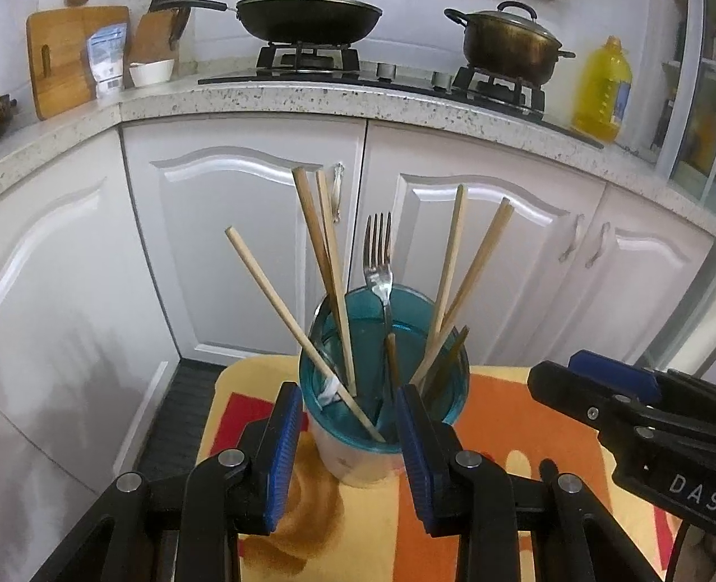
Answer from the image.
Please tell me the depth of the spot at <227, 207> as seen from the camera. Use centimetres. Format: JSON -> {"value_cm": 58.6}
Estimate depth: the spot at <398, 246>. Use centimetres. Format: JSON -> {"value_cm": 62.0}
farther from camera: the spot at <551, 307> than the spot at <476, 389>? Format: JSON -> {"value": true}
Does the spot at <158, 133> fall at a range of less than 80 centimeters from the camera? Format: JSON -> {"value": true}
